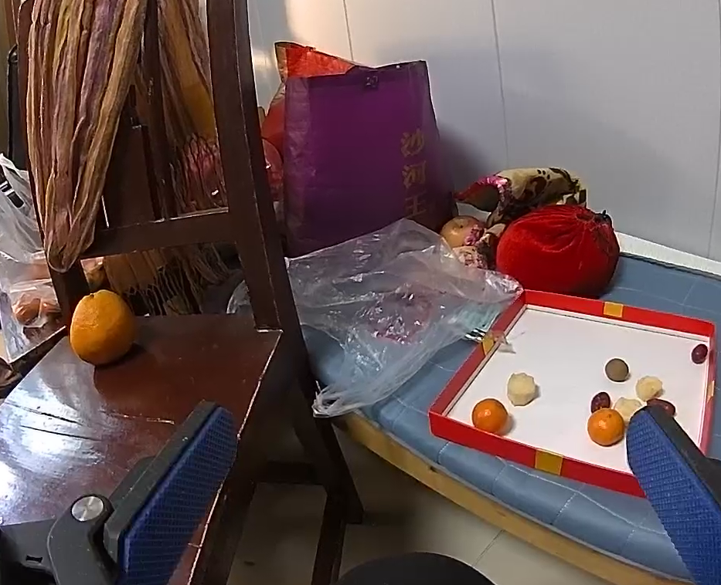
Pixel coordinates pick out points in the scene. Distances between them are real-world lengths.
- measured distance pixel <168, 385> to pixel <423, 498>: 19.7 in
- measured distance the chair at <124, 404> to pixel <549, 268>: 20.9 in
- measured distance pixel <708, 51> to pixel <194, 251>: 31.5 in
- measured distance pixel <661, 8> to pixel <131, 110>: 27.6 in
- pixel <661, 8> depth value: 18.4 in
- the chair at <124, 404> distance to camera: 17.6 in
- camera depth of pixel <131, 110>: 18.8 in
